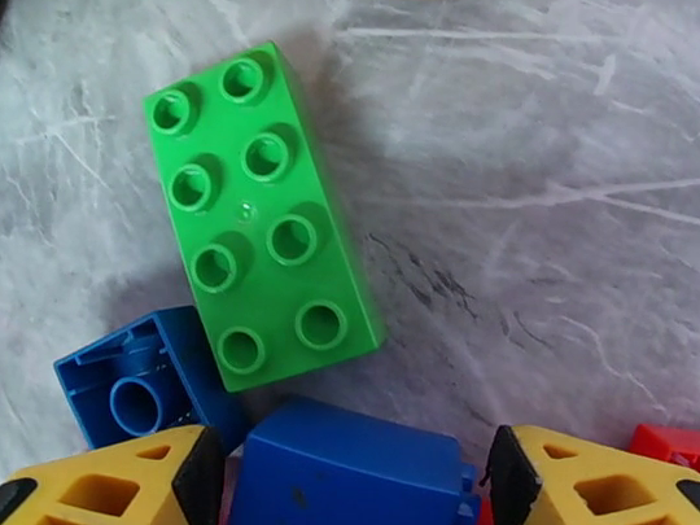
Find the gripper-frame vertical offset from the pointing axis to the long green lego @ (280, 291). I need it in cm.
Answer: up: 2.1 cm
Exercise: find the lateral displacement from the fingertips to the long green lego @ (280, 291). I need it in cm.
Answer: left: 1.5 cm
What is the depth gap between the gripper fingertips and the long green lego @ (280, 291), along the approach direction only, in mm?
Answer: approx. 21 mm
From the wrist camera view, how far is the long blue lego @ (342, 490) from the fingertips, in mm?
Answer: approx. 12 mm
